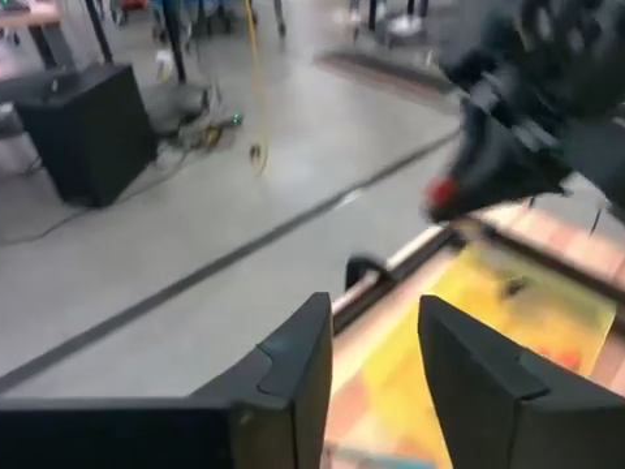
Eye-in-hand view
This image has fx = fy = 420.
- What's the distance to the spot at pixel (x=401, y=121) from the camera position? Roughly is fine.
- 10 ft
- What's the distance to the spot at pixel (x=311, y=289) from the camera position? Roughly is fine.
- 6 ft
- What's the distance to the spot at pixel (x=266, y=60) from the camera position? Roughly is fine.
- 14 ft
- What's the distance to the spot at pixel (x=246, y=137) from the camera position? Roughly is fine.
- 10 ft
